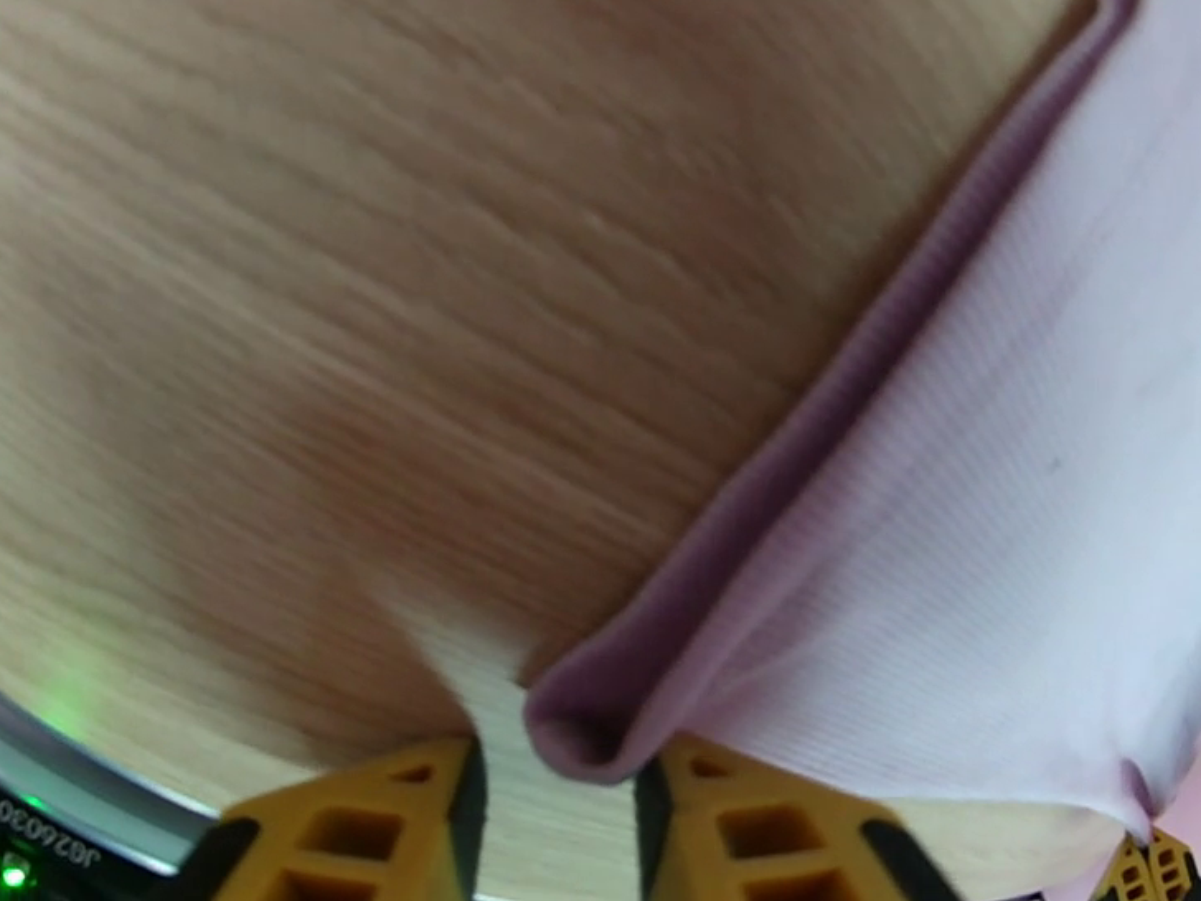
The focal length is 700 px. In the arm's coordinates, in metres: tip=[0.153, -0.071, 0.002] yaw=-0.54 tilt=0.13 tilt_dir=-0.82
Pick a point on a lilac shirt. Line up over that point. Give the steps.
Lilac shirt: at (939, 598)
Where the gripper would land: (567, 755)
Error right in the image ≈ 0.051 m
Error up in the image ≈ 0.026 m
Image right, in the arm's axes = (cos(yaw), sin(yaw)) = (cos(-0.54), sin(-0.54)) = (0.858, -0.514)
Image up, in the arm's axes = (-sin(yaw), cos(yaw)) = (0.514, 0.858)
Move = error right × image right + error up × image up = 0.051 × (0.858, -0.514) + 0.026 × (0.514, 0.858) = (0.057, -0.004) m
Target = tip + move = (0.153, -0.071) + (0.057, -0.004) = (0.210, -0.075) m
Distance to move = √(0.057² + (-0.004)²) = 0.057 m
Lined up to begin with (within 0.02 m)? 0.057 ≥ 0.02, so no
